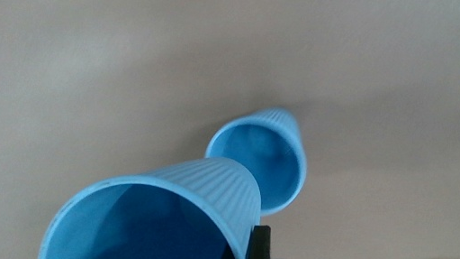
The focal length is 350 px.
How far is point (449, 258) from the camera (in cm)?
39.2
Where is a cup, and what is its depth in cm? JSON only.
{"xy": [167, 219], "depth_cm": 20.4}
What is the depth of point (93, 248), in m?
0.154
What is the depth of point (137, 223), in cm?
18.2
